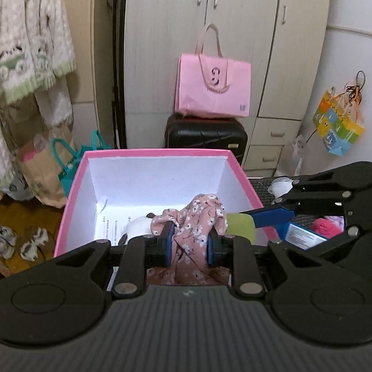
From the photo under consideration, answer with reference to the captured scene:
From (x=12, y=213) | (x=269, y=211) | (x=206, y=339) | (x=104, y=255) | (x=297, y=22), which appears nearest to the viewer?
(x=206, y=339)

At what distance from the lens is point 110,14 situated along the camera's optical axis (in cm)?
81.1

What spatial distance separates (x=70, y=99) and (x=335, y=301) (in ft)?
3.974

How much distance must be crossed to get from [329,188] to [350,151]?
0.935 meters

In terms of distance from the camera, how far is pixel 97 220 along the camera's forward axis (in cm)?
30.8

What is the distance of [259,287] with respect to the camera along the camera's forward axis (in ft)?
0.197

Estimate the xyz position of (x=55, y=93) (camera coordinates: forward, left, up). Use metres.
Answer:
(0.824, 0.635, 0.441)

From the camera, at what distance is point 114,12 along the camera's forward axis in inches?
30.77

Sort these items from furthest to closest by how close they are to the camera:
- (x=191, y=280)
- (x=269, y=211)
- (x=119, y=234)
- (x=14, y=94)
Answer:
(x=14, y=94) → (x=119, y=234) → (x=269, y=211) → (x=191, y=280)

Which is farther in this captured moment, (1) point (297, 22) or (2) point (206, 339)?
(1) point (297, 22)

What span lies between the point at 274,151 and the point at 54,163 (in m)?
1.268

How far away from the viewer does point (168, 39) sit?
75.7cm

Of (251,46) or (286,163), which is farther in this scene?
(286,163)

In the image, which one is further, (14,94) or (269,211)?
(14,94)

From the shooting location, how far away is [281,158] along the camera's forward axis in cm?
130.9

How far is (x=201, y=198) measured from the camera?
0.160 meters

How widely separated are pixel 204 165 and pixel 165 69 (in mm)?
737

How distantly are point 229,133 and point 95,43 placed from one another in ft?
2.574

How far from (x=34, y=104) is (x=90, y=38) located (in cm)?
46.3

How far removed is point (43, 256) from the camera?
0.867 metres

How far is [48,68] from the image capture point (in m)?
0.646

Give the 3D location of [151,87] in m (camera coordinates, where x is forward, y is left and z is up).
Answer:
(0.896, 0.160, 0.446)

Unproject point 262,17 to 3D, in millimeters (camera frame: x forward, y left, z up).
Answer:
(716, -356, 779)
